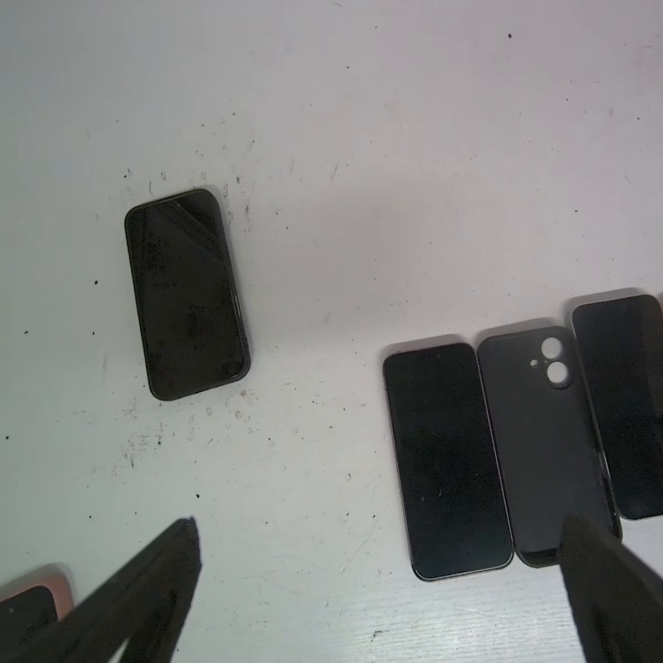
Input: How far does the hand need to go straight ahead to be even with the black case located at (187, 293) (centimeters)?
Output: I'd say 21.0 cm.
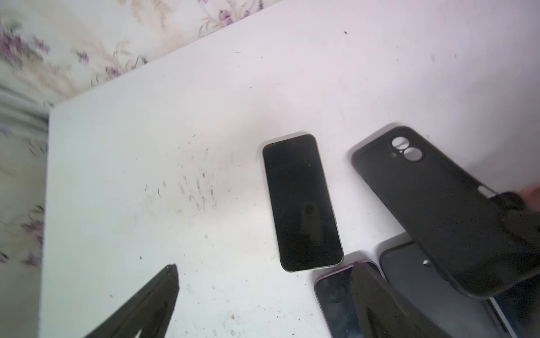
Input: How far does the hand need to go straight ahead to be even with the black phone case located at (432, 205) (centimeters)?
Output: I'd say 9.5 cm.
